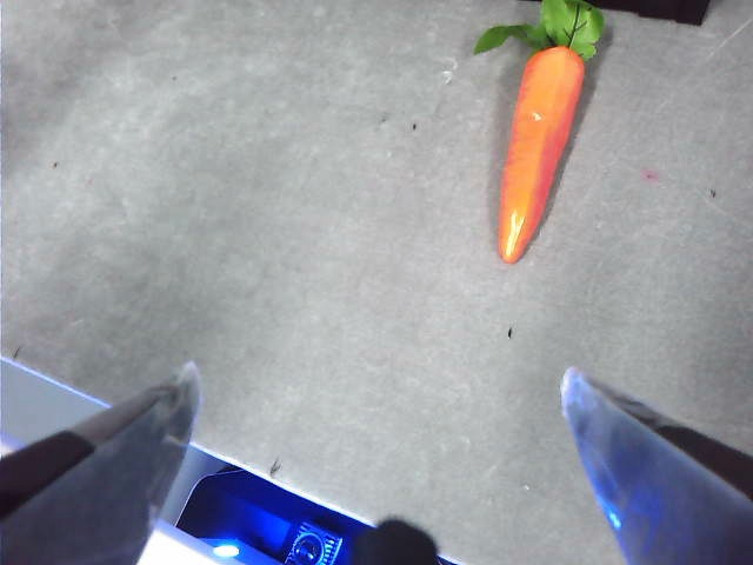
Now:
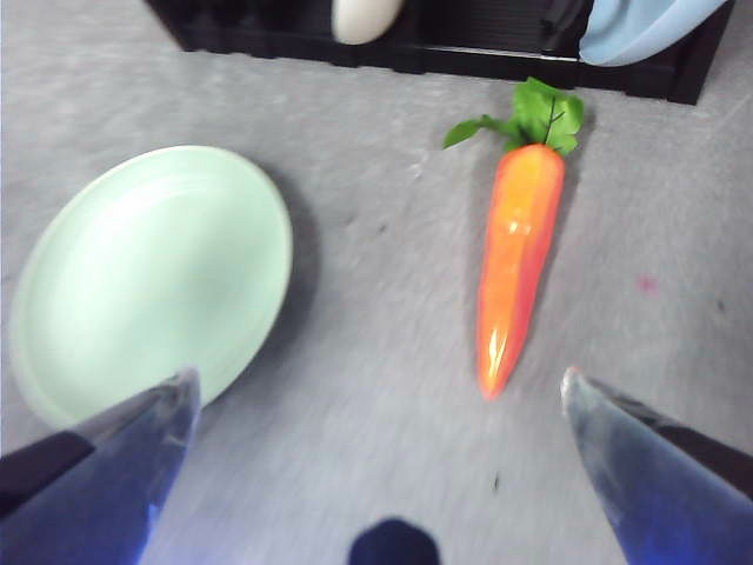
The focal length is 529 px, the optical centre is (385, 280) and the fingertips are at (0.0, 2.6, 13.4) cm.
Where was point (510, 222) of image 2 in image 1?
[534, 114]
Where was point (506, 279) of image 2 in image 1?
[528, 163]
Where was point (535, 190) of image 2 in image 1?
[558, 87]
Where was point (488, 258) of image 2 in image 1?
[512, 146]
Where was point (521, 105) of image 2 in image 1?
[548, 16]
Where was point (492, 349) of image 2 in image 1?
[512, 222]
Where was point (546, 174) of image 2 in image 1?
[568, 73]
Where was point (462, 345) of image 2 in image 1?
[485, 223]
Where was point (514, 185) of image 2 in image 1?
[540, 81]
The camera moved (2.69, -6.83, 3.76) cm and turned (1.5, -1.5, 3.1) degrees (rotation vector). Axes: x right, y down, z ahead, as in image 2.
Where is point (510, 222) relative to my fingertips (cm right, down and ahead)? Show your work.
Same point in image 1: (534, 114)
Lens distortion: small
Corrected for the turn = (534, 114) rotated by (-1.5, 1.5, -3.1) degrees = (539, 120)
Shift in y = 120 - 222 = -102 px
Pixels from centre = 120 - 280 = -160 px
Depth = (focal length · move down - pixels from centre · move ahead) / shift = (529 · (-6.83) - (-160) · 3.76) / (-102) = (-3613.07 - (-601.6)) / (-102) = -3011.47 / (-102) = 29.5 cm
Right of the camera = (x - centre x) · depth / focal length = (510 - 385) · 29.5 / 529 = 7.0 cm
Down from the camera = (y - centre y) · depth / focal length = (222 - 280) · 29.5 / 529 = -3.2 cm
Offset = (right, down, depth) - fingertips = (7.0, -3.2, 29.5) - (0.0, 2.6, 13.4) = (7.0, -5.8, 16.1) cm
Between the fingers? no
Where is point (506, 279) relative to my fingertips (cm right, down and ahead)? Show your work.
Same point in image 1: (528, 163)
Lens distortion: small
Corrected for the turn = (528, 163) rotated by (-1.5, 1.5, -3.1) degrees = (536, 169)
Shift in y = 169 - 279 = -110 px
Pixels from centre = 169 - 280 = -111 px
Depth = (focal length · move down - pixels from centre · move ahead) / shift = (529 · (-6.83) - (-111) · 3.76) / (-110) = (-3613.07 - (-417.36)) / (-110) = -3195.71 / (-110) = 29.1 cm
Right of the camera = (x - centre x) · depth / focal length = (506 - 385) · 29.1 / 529 = 6.7 cm
Down from the camera = (y - centre y) · depth / focal length = (279 - 280) · 29.1 / 529 = -0.1 cm
Offset = (right, down, depth) - fingertips = (6.7, -0.1, 29.1) - (0.0, 2.6, 13.4) = (6.7, -2.7, 15.7) cm
Between the fingers? no
